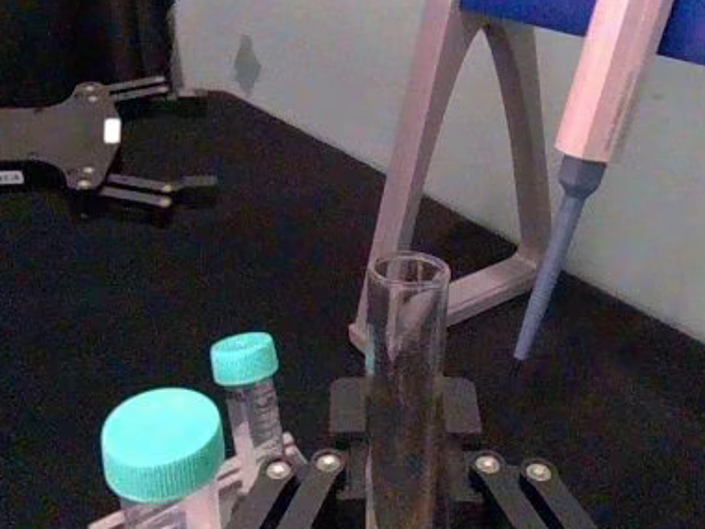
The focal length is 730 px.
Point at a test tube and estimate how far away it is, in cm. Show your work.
Pixel: (412, 355)
Endpoints: (368, 400), (441, 401)
Size in pixels = sqrt((441 - 368)^2 + (401 - 400)^2) = 73 px
Actual size ≈ 1.4 cm
Depth = focal length * actual size / size in pixels = 730 * 1.4 / 73 = 14.0 cm
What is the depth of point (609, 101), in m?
0.28
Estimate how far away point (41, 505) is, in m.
0.34
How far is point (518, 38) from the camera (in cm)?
41.7
